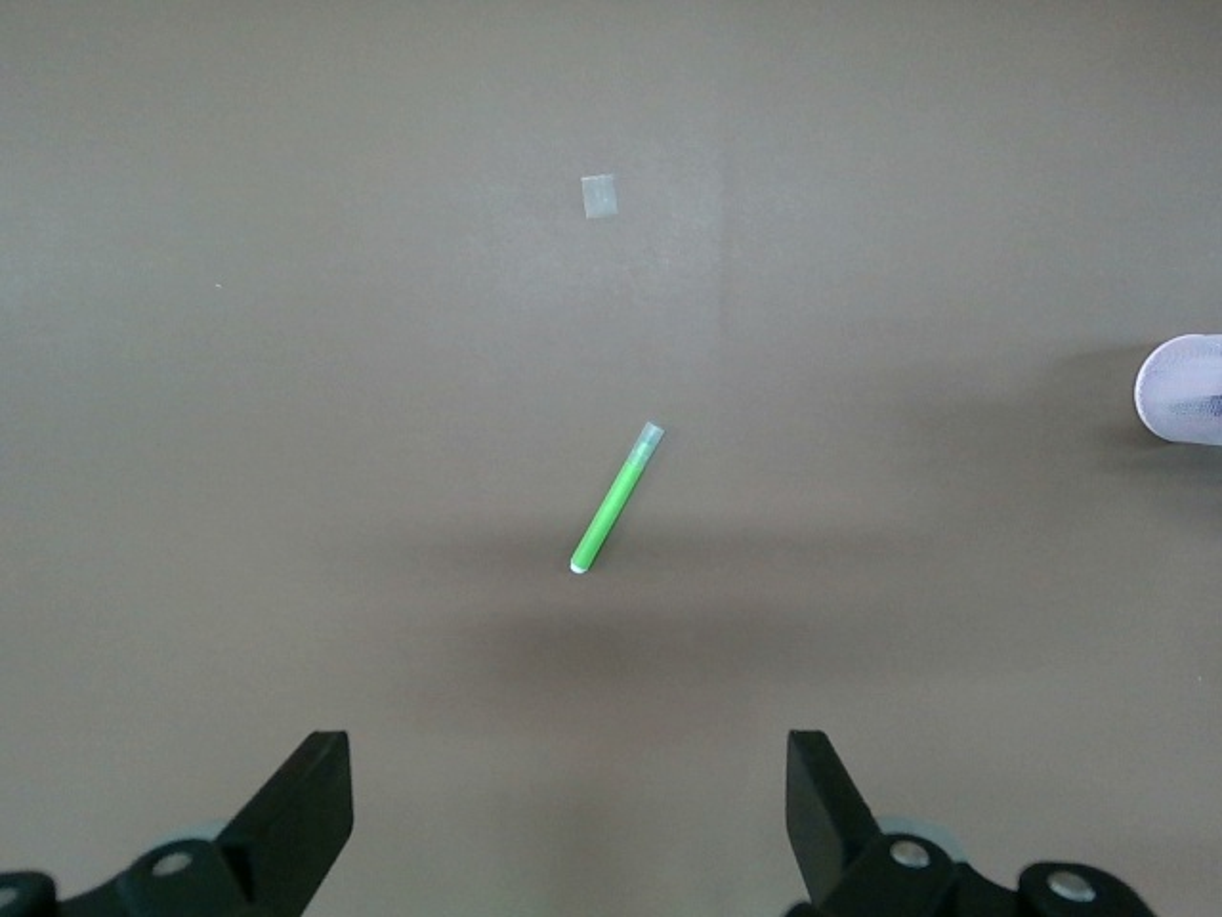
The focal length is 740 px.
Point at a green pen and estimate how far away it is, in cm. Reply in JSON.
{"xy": [621, 488], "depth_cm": 58.0}
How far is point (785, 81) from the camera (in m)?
0.533
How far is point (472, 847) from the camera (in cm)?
64.4
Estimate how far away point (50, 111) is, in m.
0.551
